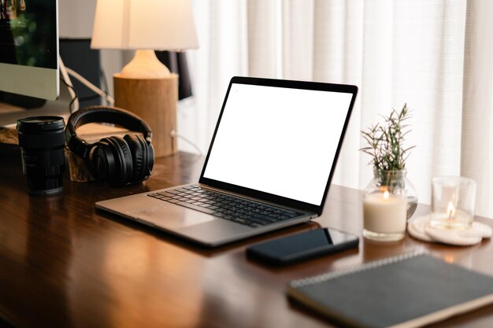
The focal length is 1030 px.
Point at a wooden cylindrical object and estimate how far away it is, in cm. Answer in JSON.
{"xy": [152, 107], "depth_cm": 191.3}
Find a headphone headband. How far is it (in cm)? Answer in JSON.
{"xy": [101, 118], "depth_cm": 179.9}
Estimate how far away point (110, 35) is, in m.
1.890
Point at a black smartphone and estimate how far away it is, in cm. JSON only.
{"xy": [302, 246], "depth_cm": 131.6}
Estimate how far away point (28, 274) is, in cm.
128.6
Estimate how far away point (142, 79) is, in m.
1.901
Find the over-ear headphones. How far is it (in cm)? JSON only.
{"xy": [113, 148], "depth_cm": 164.2}
